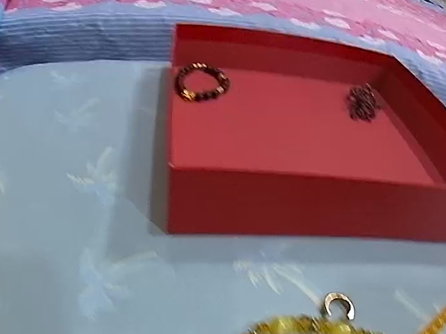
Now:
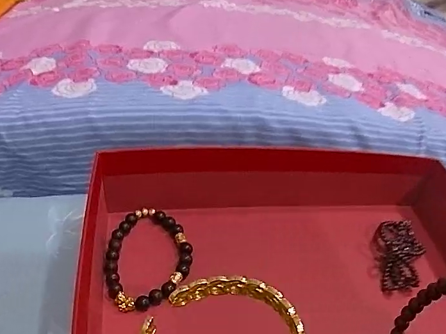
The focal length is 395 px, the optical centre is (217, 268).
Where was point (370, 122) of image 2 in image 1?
[349, 40]
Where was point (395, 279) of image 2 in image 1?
[359, 114]
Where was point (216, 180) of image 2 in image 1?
[245, 50]
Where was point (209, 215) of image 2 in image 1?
[240, 72]
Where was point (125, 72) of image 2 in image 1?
[183, 1]
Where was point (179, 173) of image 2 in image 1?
[223, 42]
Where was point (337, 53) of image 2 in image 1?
[334, 9]
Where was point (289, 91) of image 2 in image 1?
[295, 21]
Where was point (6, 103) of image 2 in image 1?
[101, 7]
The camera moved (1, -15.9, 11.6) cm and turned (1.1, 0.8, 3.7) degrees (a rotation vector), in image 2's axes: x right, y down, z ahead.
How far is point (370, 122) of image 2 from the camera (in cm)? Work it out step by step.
Match in image 1: (349, 40)
Lens distortion: too large to triangulate
Estimated depth ≈ 30.2 cm
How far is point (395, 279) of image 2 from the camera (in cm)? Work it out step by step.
Match in image 1: (359, 114)
Lens distortion: too large to triangulate
Estimated depth ≈ 23.1 cm
